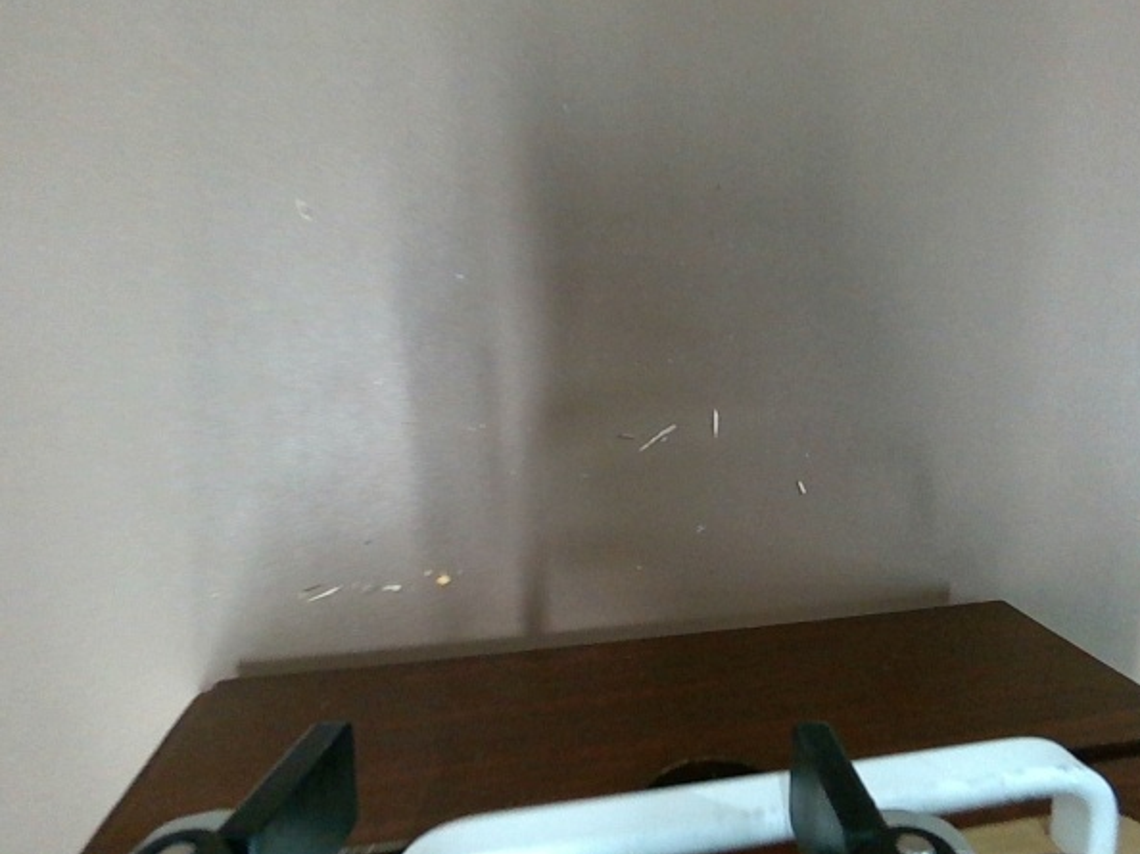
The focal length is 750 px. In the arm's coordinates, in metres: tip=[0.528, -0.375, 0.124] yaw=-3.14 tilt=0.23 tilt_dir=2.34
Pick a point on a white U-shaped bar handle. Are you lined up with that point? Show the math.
White U-shaped bar handle: at (519, 847)
Going straight down, the gripper lands at: (537, 534)
Offset right in the image ≈ -0.014 m
Offset up in the image ≈ -0.021 m
Image right, in the arm's axes = (cos(yaw), sin(yaw)) = (cos(-3.14), sin(-3.14)) = (-1.000, -0.002)
Image up, in the arm's axes = (-sin(yaw), cos(yaw)) = (0.002, -1.000)
Move = offset right × image right + offset up × image up = -0.014 × (-1.000, -0.002) + (-0.021) × (0.002, -1.000) = (0.014, 0.021) m
Goal = tip + move = (0.528, -0.375) + (0.014, 0.021) = (0.542, -0.354) m
Length of the move = √(0.014² + 0.021²) = 0.025 m
Lined up (within 0.02 m)? 0.025 ≥ 0.02, so no
